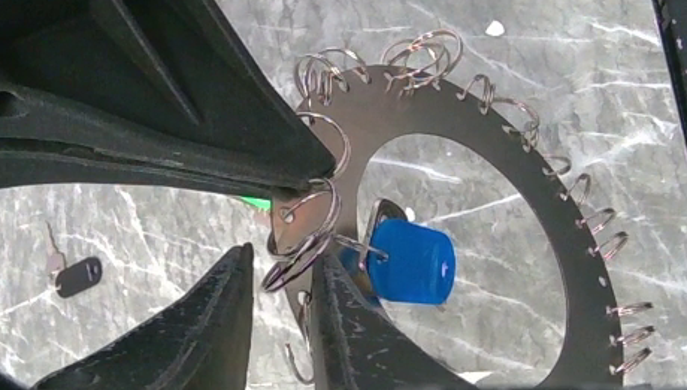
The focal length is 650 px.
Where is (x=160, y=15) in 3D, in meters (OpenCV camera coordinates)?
(-0.051, -0.050, 0.175)

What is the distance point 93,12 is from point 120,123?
36mm

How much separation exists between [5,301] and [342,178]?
18.23 inches

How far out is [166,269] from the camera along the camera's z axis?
0.44 metres

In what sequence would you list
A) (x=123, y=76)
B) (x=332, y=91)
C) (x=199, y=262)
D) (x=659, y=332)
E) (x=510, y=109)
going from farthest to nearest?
1. (x=199, y=262)
2. (x=510, y=109)
3. (x=659, y=332)
4. (x=332, y=91)
5. (x=123, y=76)

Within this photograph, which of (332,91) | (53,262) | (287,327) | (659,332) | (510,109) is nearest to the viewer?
(332,91)

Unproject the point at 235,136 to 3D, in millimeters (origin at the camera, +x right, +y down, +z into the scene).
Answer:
(-28, -15, 166)

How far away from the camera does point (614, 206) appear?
29.9 centimetres

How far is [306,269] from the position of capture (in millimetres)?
168

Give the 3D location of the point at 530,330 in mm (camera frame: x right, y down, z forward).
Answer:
(88, 64, 310)

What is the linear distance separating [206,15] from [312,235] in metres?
0.07

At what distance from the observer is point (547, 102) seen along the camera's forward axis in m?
0.32

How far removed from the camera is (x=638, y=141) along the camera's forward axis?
0.975ft

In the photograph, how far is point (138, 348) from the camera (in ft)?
0.28

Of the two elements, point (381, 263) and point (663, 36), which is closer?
point (381, 263)

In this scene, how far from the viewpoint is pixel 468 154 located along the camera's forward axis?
33.8 centimetres

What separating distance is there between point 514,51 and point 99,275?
0.33 m

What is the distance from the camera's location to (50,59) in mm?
157

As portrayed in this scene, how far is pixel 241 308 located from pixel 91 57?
0.09 meters

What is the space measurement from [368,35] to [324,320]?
29.8 cm

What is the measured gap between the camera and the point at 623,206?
0.30m

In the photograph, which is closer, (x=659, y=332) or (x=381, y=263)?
(x=381, y=263)

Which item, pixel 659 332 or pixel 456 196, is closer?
pixel 659 332
